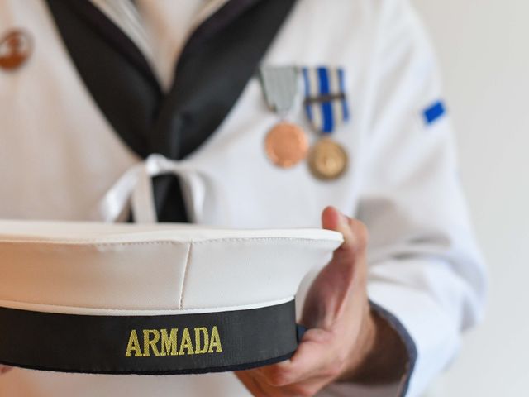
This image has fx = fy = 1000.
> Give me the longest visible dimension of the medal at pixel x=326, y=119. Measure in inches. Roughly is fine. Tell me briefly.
Approximately 4 inches.
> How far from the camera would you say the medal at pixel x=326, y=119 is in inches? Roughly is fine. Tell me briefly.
Maybe 32 inches.
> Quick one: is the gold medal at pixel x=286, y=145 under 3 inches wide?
yes
